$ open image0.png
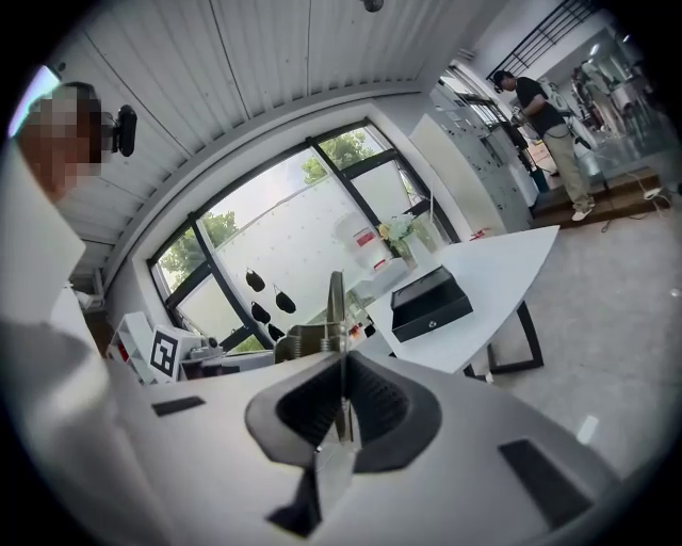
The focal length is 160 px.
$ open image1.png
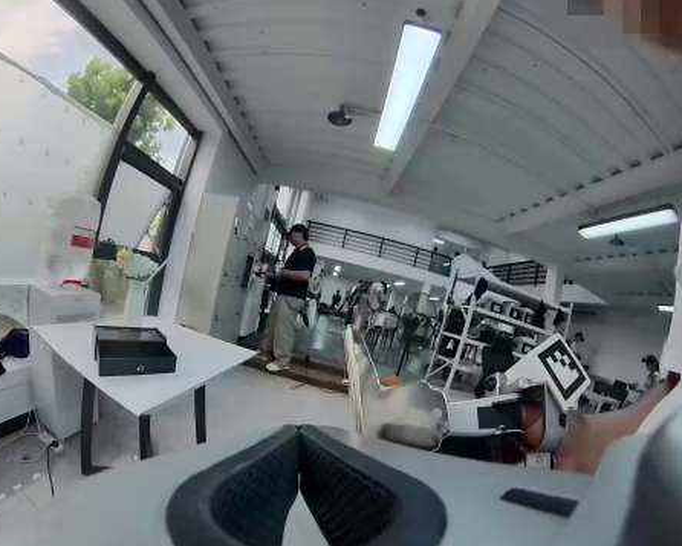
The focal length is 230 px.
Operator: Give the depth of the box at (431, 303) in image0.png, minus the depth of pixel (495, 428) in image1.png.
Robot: 33 cm
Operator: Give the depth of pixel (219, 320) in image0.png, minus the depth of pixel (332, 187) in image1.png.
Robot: -198 cm
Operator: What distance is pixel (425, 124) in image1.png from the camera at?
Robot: 189 cm
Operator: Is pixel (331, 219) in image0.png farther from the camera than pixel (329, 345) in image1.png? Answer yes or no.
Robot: no
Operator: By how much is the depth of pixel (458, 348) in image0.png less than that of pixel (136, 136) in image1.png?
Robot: 114 cm
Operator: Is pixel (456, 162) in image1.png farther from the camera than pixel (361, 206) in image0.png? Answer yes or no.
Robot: yes
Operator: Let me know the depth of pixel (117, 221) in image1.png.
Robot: 149 cm
